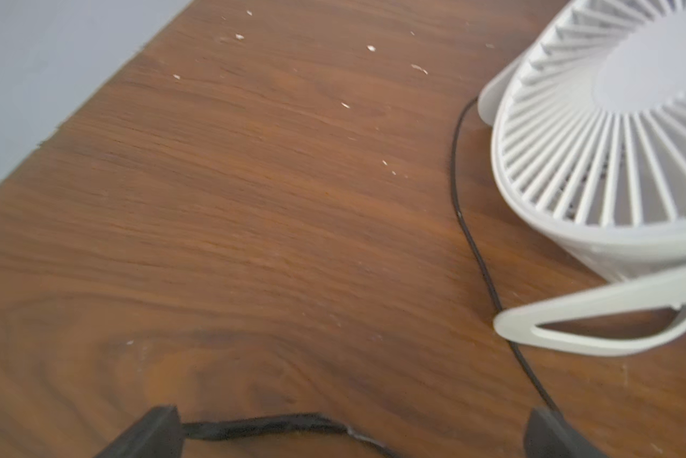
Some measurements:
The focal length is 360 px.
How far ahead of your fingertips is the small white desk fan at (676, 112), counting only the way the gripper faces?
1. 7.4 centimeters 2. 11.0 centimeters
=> 1
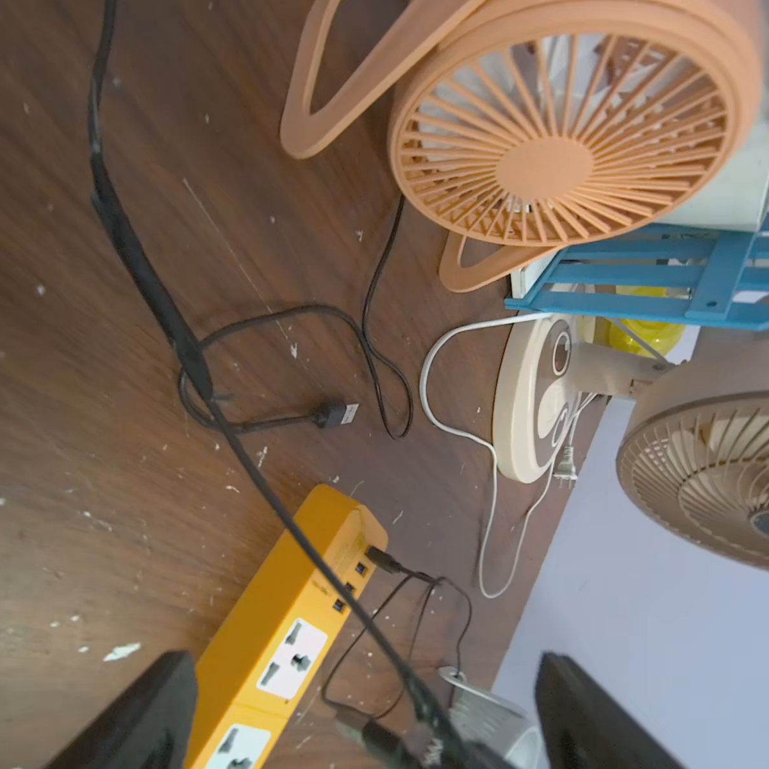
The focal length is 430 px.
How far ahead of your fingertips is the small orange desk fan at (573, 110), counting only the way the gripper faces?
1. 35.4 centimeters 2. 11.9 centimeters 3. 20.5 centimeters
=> 2
